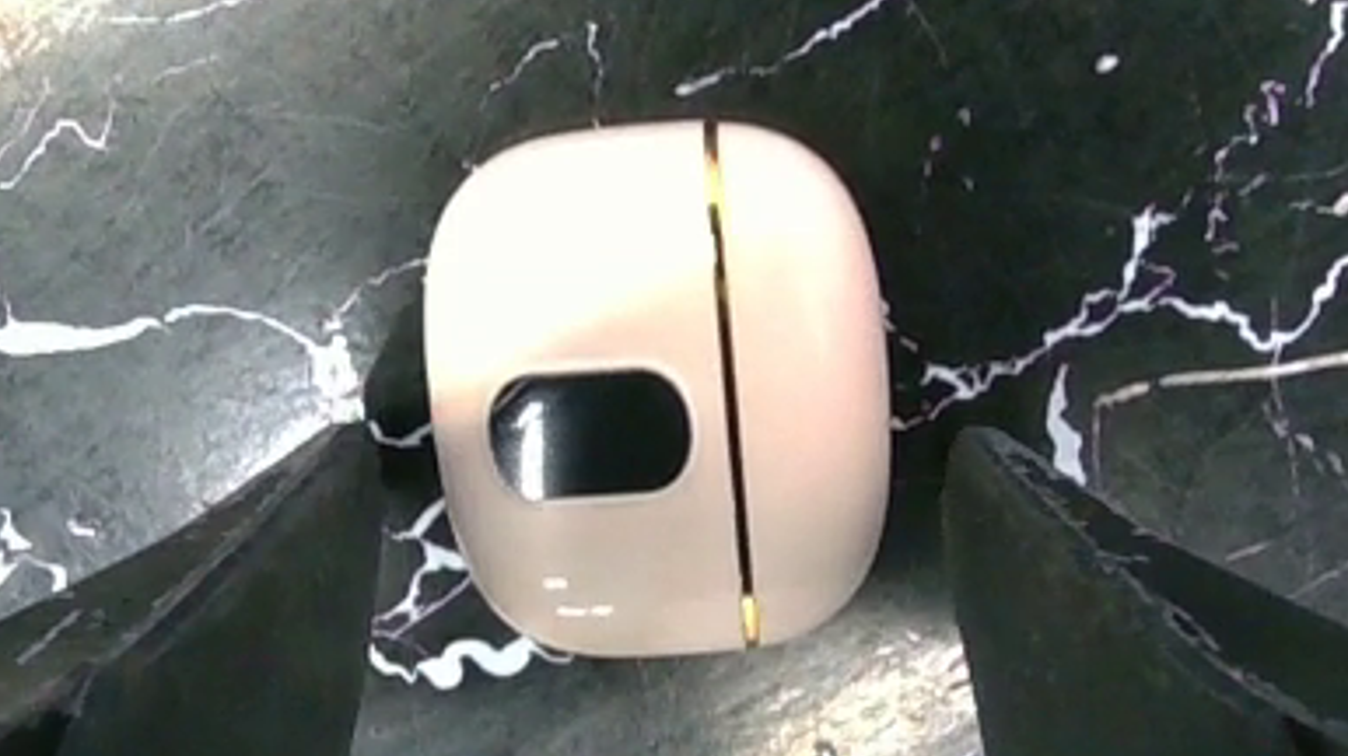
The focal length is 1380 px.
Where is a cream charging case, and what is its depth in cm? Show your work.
Pixel: (649, 313)
Edges: (636, 129), (680, 652)
Size in pixels = √((680 - 636)² + (652 - 129)²) = 525 px
True size ≈ 5.3 cm
Distance from the camera = focal length × true size / size in pixels = 1380 × 5.3 / 525 = 13.9 cm
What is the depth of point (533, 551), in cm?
13.4
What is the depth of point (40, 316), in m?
0.152
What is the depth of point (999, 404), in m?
0.151
